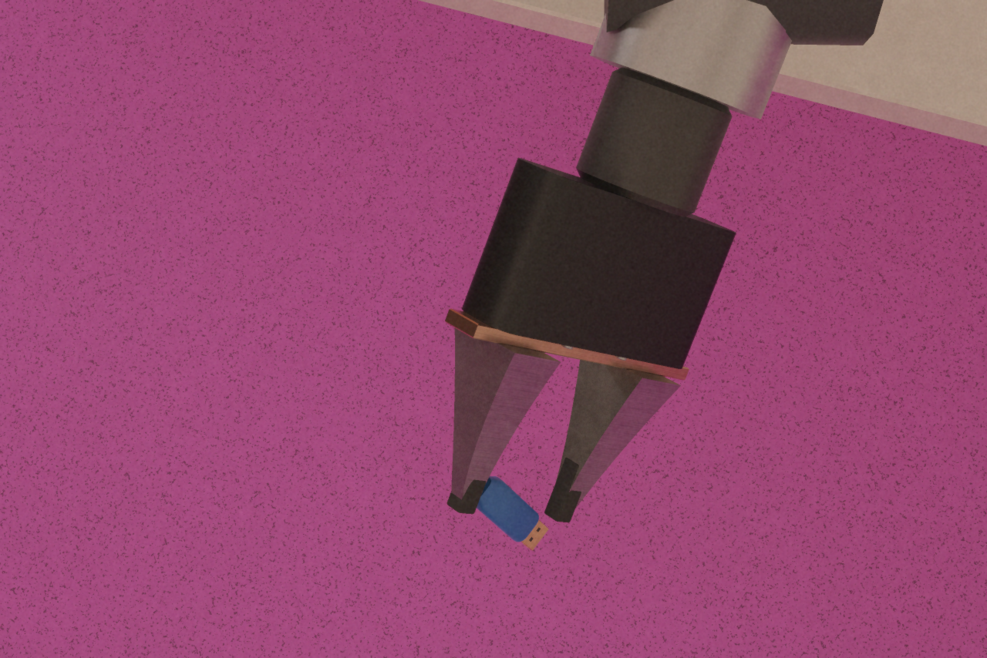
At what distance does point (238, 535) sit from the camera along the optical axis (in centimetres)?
166.4

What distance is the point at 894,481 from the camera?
5.425ft

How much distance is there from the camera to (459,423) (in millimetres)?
629

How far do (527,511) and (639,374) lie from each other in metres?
0.07

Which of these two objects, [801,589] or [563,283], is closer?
[563,283]

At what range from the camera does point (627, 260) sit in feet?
2.06

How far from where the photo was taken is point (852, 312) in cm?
170.1

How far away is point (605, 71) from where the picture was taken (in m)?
1.78

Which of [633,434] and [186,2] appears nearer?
[633,434]

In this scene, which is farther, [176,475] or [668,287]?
[176,475]

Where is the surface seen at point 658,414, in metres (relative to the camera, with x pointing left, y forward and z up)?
(-0.178, 1.681, -0.092)

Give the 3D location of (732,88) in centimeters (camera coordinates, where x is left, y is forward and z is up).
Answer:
(-9.2, 60.0, 9.3)

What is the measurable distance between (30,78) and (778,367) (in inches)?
36.02

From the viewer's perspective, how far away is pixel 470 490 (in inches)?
24.96

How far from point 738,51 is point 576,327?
125mm

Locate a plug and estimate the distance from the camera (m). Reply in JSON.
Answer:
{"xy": [511, 513], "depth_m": 0.654}

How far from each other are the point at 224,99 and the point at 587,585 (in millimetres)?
689

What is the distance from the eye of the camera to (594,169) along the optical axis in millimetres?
621
